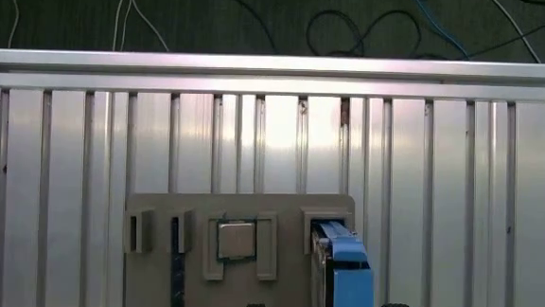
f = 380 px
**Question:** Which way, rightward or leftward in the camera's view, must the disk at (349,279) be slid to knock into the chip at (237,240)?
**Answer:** Leftward.

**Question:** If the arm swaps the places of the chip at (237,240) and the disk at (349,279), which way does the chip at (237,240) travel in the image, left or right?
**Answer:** Right.

